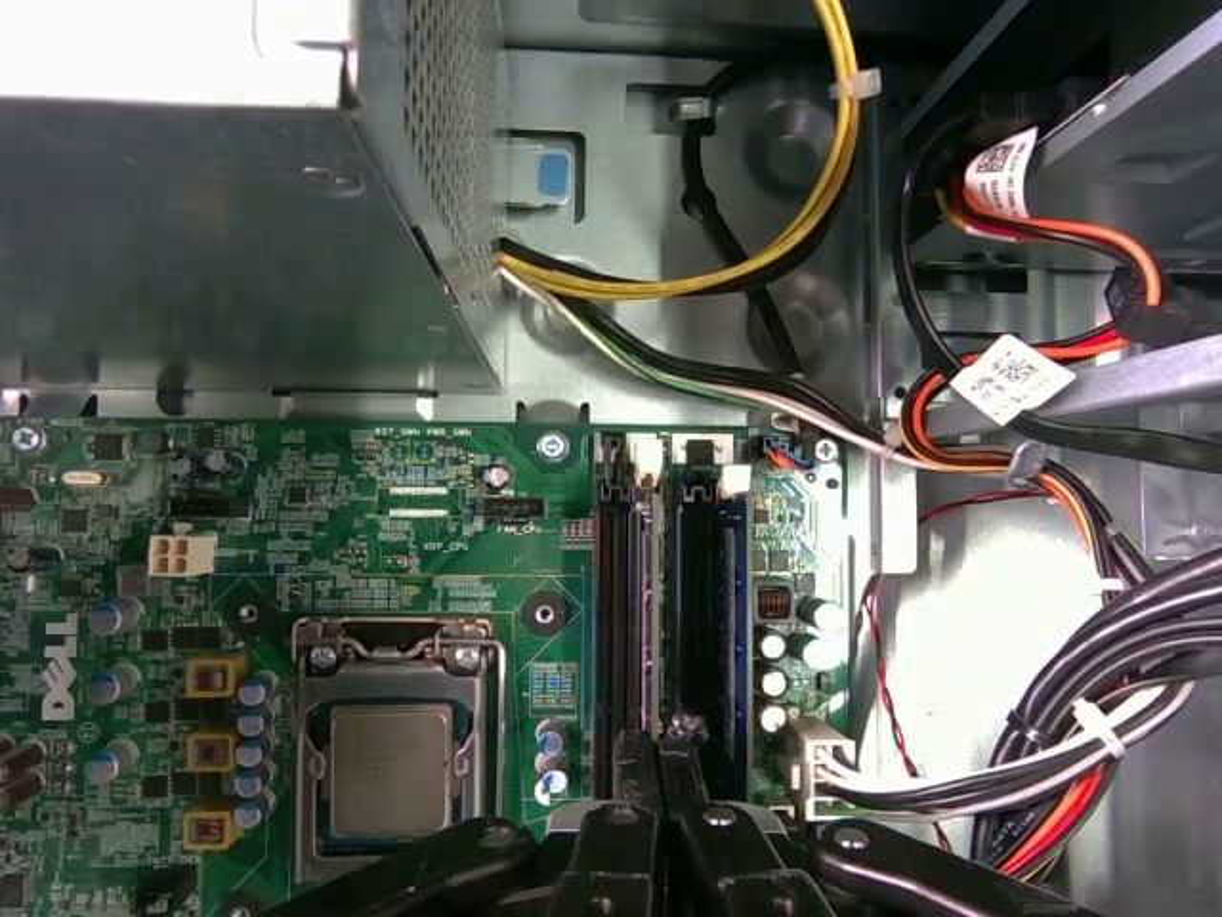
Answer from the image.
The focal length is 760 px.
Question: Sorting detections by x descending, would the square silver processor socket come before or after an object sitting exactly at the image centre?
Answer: after

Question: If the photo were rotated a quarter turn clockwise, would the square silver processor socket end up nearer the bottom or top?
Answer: top

